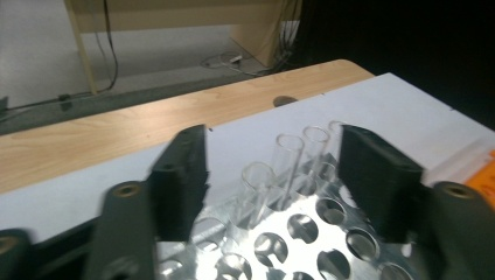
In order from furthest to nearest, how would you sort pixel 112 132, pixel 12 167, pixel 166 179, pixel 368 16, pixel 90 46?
pixel 90 46, pixel 368 16, pixel 112 132, pixel 12 167, pixel 166 179

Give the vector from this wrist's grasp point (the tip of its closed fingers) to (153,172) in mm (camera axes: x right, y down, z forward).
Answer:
(-36, 8, -40)

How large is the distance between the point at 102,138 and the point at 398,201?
305mm

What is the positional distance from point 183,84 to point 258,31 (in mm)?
711

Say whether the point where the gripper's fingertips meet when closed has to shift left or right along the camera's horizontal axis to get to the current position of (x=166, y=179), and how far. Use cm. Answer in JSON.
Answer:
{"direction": "left", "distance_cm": 3.3}

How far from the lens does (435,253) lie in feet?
0.199

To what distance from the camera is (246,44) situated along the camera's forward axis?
80.71 inches

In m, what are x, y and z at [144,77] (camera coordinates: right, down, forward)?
(-0.644, -0.391, 1.581)

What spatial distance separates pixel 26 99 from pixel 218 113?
1.444 metres

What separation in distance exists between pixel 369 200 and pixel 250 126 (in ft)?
0.773

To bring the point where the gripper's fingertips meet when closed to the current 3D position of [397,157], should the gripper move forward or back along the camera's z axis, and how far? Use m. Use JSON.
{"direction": "back", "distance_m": 0.035}

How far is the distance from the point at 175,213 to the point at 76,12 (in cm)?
138.6

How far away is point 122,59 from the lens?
169.7cm

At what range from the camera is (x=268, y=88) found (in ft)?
1.401

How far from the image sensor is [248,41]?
2003mm

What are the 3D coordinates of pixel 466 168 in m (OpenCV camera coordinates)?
(0.279, 0.036, 0.320)

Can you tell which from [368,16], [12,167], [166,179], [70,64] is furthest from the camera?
[70,64]

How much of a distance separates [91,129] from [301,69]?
0.373m

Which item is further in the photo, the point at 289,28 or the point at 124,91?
the point at 289,28

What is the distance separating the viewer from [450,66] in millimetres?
916

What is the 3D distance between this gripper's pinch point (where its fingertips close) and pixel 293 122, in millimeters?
232

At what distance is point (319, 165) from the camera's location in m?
0.224

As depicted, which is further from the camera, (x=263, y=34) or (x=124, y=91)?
(x=263, y=34)

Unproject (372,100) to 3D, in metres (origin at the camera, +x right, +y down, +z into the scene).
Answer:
(0.203, -0.063, 0.407)

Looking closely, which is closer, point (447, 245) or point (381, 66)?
point (447, 245)

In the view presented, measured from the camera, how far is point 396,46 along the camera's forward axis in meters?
1.067

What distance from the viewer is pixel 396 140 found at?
34.0 centimetres
